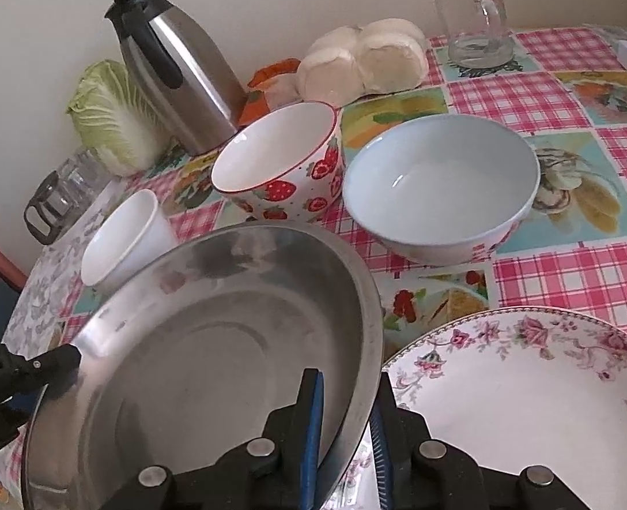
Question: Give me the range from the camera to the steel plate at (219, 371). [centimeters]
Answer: Approximately 17 cm.

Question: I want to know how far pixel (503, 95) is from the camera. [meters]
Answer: Looks like 0.29 m.

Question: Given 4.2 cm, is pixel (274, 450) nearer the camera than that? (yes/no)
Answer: no

